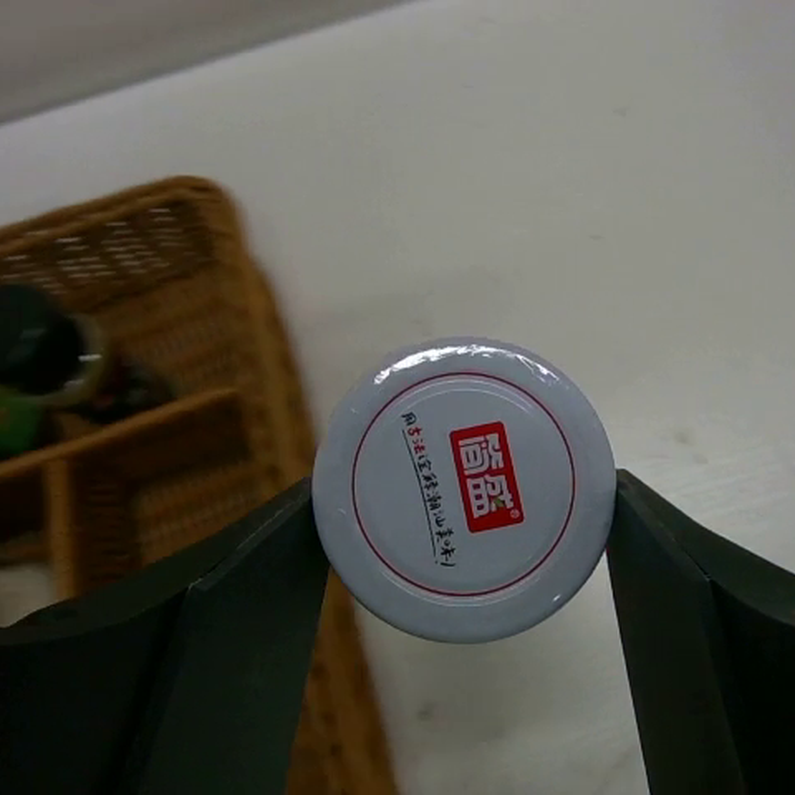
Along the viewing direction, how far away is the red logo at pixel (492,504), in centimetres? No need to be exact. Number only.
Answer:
13
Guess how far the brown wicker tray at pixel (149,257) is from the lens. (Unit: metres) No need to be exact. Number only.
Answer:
0.35
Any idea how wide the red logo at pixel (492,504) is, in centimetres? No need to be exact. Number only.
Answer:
1
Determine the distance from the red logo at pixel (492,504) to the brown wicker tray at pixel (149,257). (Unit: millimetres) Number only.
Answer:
305
